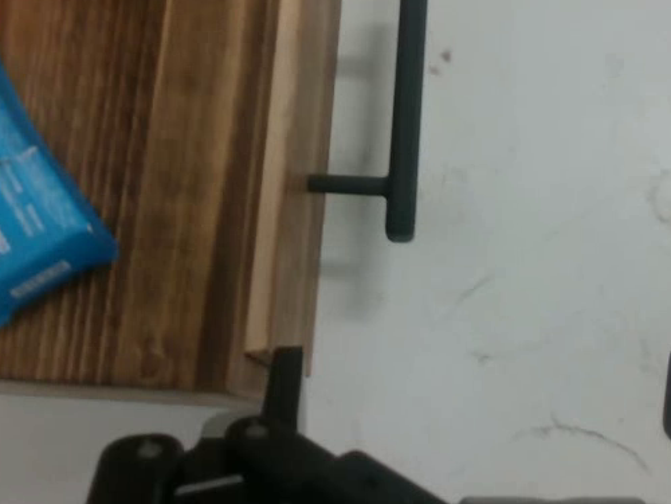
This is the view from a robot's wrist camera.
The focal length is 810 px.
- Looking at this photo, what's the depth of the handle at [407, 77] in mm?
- Roughly 412 mm.
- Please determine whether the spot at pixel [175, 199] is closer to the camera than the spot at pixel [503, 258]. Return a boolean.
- True
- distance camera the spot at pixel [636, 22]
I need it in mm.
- Roughly 480 mm.
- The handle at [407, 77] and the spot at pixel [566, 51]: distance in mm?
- Roughly 126 mm.
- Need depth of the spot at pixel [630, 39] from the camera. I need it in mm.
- Roughly 478 mm.
